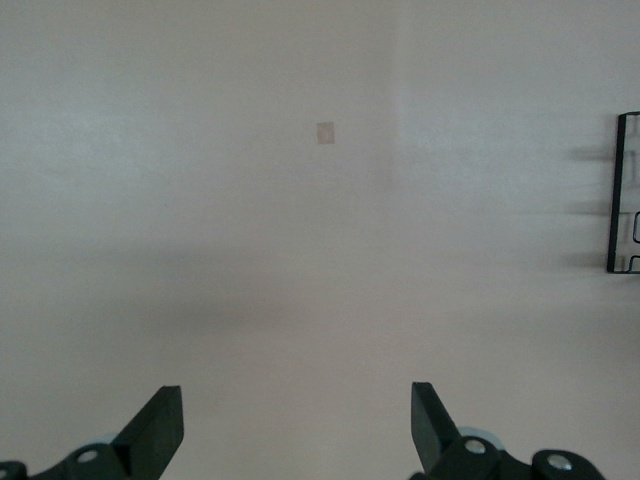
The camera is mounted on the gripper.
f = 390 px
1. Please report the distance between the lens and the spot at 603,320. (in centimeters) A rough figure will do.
57 centimeters or so.
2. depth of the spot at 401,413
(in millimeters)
I'd estimate 592 millimeters.
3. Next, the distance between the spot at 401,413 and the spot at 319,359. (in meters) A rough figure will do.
It's about 0.15 meters.
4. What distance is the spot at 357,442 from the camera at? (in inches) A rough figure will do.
About 24 inches.
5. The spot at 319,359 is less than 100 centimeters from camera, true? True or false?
true
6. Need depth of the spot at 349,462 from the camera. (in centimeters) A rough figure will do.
That's 60 centimeters.
